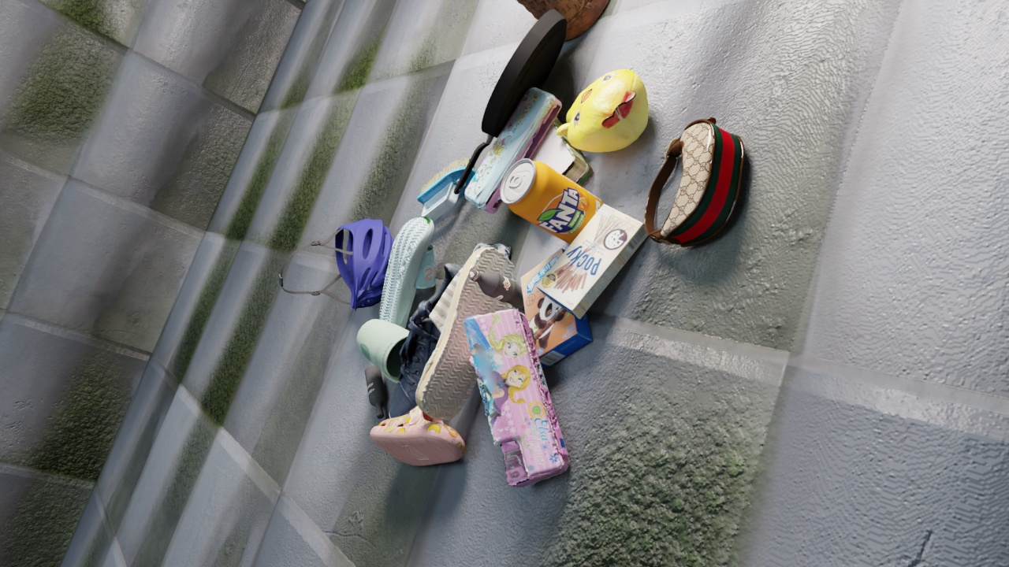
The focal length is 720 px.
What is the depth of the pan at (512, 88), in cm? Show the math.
Edges: (561, 15), (454, 193)
Physical size parallel to the image plane ≈ 35.2 cm
Size in the image = √((561 - 454)² + (193 - 15)²) = 208 px
Depth = focal length × physical size / size in the image = 720 × 35.2 / 208 = 121.8 cm
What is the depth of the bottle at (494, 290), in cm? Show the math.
Edges: (469, 275), (523, 301)
Physical size parallel to the image plane ≈ 8.9 cm
Size in the image = √((523 - 469)² + (301 - 275)²) = 60 px
Depth = focal length × physical size / size in the image = 720 × 8.9 / 60 = 106.8 cm
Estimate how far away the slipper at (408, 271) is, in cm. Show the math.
Edges: (419, 216), (389, 322)
Physical size parallel to the image plane ≈ 20.3 cm
Size in the image = √((419 - 389)² + (322 - 216)²) = 110 px
Depth = focal length × physical size / size in the image = 720 × 20.3 / 110 = 132.9 cm
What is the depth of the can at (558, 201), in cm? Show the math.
Edges: (506, 174), (586, 224)
Physical size parallel to the image plane ≈ 13.2 cm
Size in the image = √((586 - 506)² + (224 - 174)²) = 94 px
Depth = focal length × physical size / size in the image = 720 × 13.2 / 94 = 101.1 cm
